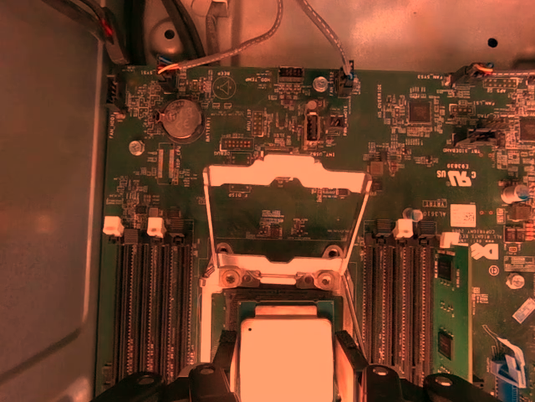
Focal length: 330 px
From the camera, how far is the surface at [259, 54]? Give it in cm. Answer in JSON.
{"result_cm": 18.7}
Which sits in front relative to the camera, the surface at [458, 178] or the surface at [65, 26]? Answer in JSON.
{"result": "surface at [65, 26]"}
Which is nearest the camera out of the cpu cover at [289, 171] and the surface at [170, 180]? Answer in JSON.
{"result": "cpu cover at [289, 171]"}
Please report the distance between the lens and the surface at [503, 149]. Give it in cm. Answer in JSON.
{"result_cm": 17.0}
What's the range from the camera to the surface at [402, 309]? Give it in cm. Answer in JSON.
{"result_cm": 16.3}
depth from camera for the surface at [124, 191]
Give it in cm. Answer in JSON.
{"result_cm": 17.0}
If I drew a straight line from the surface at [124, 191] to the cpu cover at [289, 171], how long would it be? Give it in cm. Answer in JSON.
{"result_cm": 9.6}
